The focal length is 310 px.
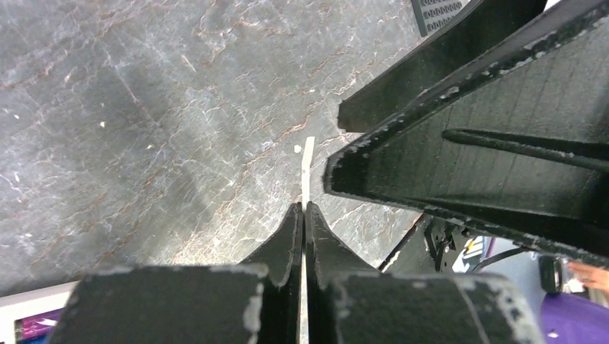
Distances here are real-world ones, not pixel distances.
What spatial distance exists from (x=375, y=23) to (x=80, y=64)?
283 mm

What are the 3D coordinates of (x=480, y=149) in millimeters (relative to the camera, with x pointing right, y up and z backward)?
(45, 6, -80)

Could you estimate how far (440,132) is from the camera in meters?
0.080

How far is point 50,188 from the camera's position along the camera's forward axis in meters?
0.152

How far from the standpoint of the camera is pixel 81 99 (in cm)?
16.2

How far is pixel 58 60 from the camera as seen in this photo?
0.157 meters

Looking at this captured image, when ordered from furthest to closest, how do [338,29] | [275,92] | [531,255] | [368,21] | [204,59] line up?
1. [531,255]
2. [368,21]
3. [338,29]
4. [275,92]
5. [204,59]

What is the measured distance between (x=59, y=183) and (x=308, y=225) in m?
0.133

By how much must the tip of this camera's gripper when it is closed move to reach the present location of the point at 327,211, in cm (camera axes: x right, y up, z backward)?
(1.9, -1.5, -12.6)

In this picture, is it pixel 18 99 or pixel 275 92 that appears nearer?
pixel 18 99

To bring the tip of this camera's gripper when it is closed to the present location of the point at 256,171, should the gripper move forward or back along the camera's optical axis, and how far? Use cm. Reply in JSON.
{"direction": "forward", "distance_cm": 8.0}

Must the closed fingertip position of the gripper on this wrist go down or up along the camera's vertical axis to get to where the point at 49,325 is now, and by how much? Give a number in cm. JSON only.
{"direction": "down", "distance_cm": 4.8}

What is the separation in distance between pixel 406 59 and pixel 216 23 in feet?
0.476

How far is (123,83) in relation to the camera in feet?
0.577

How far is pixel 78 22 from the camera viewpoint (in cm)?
16.3

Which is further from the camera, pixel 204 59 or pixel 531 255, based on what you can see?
pixel 531 255

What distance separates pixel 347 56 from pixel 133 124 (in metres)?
0.208

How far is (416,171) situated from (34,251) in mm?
177

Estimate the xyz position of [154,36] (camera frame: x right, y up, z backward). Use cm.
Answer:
(-9.5, 8.4, -18.8)

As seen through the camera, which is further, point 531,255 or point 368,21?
point 531,255

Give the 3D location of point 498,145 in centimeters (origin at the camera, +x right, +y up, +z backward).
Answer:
(4.8, 0.7, -7.8)

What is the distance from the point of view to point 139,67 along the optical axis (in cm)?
18.2

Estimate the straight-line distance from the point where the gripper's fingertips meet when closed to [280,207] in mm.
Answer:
95

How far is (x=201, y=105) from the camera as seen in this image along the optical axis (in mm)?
205

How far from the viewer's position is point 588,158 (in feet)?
0.240

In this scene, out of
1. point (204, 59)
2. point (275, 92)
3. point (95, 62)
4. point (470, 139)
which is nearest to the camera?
point (470, 139)

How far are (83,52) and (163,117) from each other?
5.0cm
